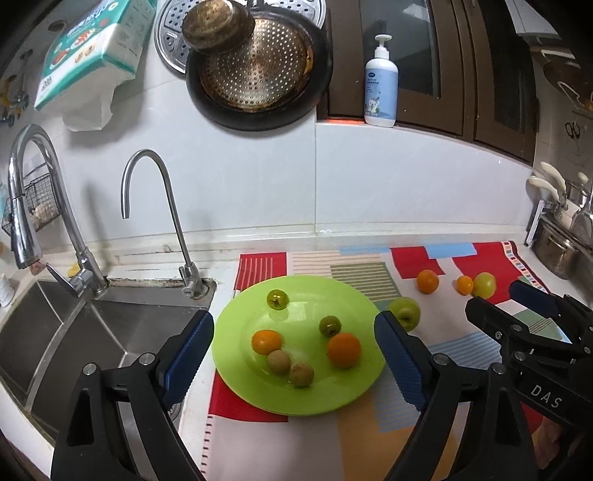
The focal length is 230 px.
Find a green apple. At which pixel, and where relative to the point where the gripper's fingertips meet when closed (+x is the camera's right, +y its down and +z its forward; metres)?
[404,313], offset (0.141, 0.044, 0.128)

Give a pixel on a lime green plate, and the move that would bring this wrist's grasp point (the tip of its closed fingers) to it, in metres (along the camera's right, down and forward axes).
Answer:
(315,396), offset (0.023, 0.115, 0.070)

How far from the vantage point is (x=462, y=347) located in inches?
9.25

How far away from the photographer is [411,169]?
14.58 inches

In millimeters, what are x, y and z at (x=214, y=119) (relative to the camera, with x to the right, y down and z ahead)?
(-126, -210, 302)

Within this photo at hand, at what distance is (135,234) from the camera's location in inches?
16.46

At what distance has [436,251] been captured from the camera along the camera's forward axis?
0.424 m

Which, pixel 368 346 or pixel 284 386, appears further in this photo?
pixel 368 346

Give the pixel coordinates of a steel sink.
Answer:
(74, 333)

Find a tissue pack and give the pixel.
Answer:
[88, 51]

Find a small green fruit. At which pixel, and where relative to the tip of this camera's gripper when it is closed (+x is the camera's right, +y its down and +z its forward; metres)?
[277, 299], offset (-0.023, 0.031, 0.178)

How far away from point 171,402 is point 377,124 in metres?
0.444

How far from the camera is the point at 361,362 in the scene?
232 mm

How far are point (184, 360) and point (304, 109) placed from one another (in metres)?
0.350

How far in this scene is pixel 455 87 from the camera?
1.043 feet

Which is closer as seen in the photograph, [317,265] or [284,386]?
[284,386]

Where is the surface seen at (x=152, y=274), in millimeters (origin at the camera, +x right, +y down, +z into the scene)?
(-296, 49, 408)

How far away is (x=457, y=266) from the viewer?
0.393 m

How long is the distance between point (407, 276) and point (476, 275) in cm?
17.3

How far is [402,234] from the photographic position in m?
0.429

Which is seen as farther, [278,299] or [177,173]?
[177,173]

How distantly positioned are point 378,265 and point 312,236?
13.6 centimetres
